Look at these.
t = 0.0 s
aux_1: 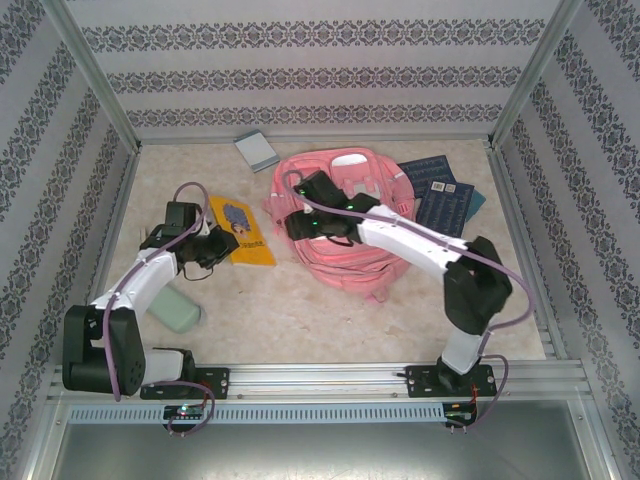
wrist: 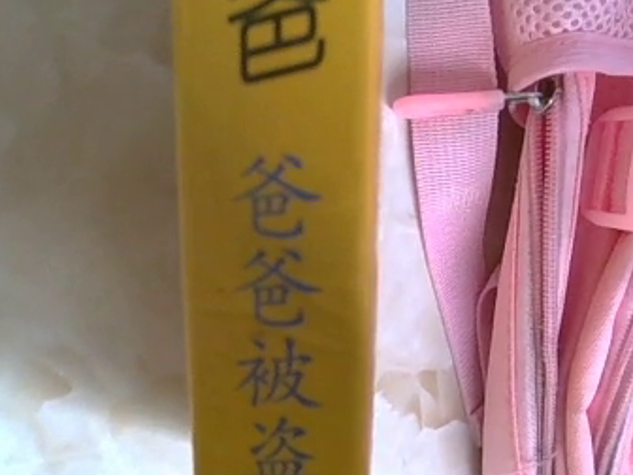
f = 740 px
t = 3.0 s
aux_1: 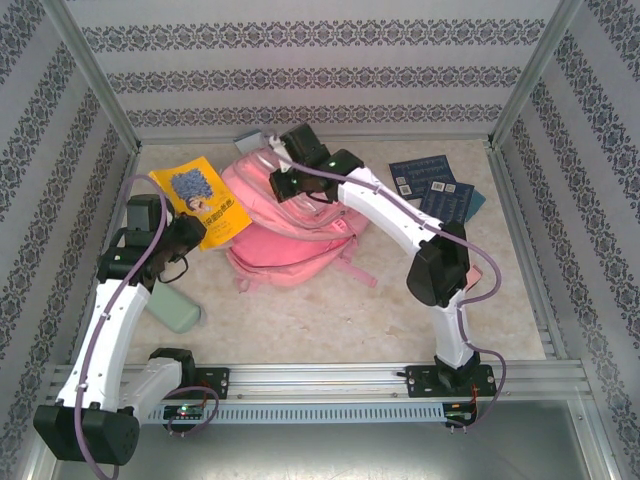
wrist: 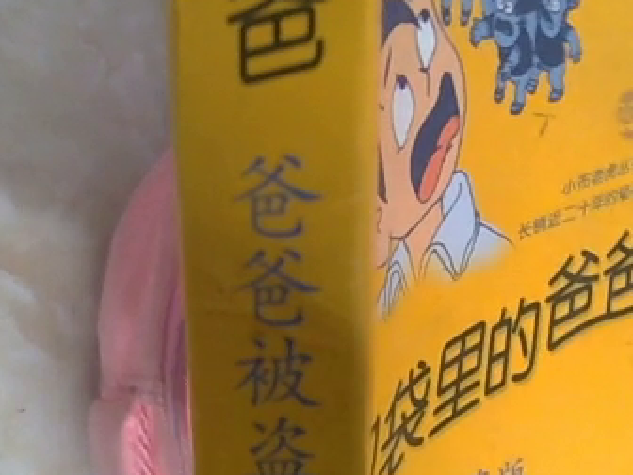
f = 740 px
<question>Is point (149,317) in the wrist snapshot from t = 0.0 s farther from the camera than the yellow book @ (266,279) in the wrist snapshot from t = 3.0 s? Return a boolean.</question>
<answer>true</answer>
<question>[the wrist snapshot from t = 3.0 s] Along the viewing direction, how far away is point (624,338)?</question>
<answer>145 mm</answer>
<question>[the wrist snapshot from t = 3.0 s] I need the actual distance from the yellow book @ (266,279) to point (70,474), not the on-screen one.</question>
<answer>265 mm</answer>
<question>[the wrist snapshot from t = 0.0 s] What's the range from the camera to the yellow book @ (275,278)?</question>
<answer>51 mm</answer>
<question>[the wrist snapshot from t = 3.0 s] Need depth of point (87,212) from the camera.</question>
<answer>304 mm</answer>
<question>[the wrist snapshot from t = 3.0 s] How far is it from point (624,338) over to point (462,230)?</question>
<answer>43 mm</answer>
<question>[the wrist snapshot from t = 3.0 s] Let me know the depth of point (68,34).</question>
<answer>311 mm</answer>
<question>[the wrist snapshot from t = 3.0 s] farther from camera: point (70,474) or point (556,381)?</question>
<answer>point (70,474)</answer>
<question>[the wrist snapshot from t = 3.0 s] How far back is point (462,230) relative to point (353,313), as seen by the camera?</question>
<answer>79 mm</answer>
